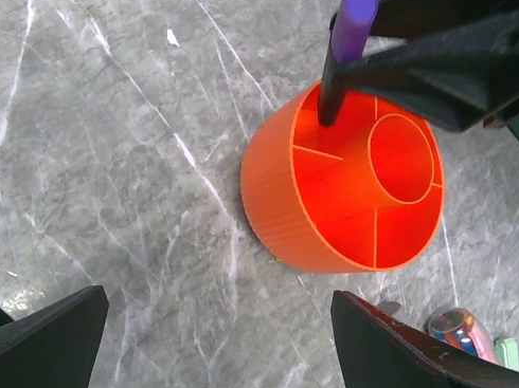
Operator: How much further along its pointing direction must the tool tip go to reach the level of the round holder near (299,215)?
Robot: Approximately 110 mm
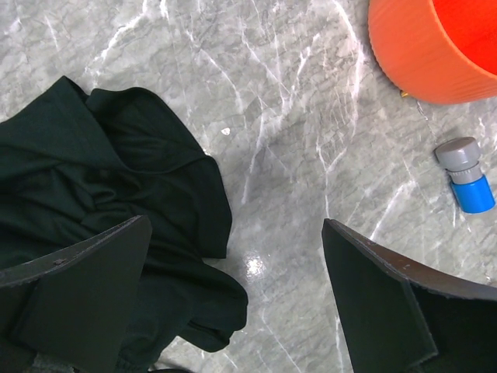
Operator: How much further along its pointing direction must the tool tip go to reach the level of the black cloth near (109,178)?
Robot: Approximately 75 mm
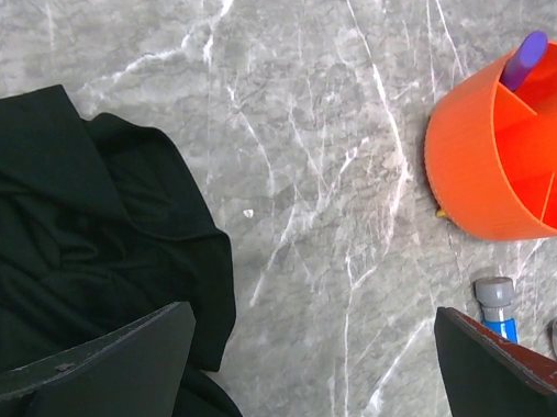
Operator: How much further along its pointing direction must the tool tip go to reach the level of the purple marker near (525,58)?
Robot: Approximately 195 mm
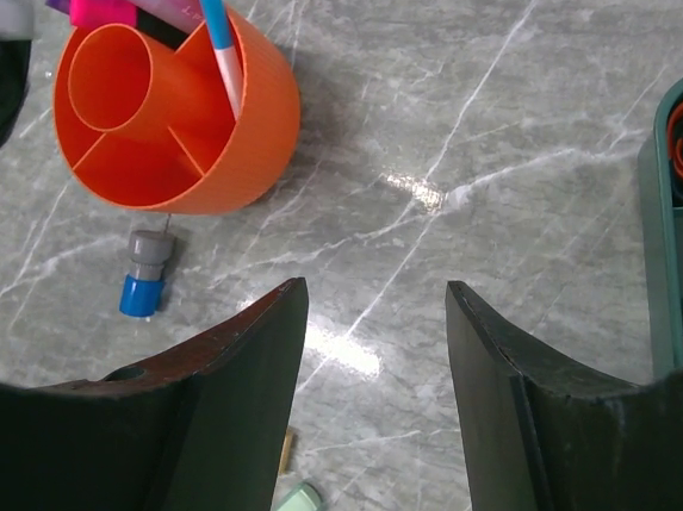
Operator: How much further along its pointing direction must the tool tip go to reach the level of the green tray near (658,236)?
Robot: Approximately 67 mm
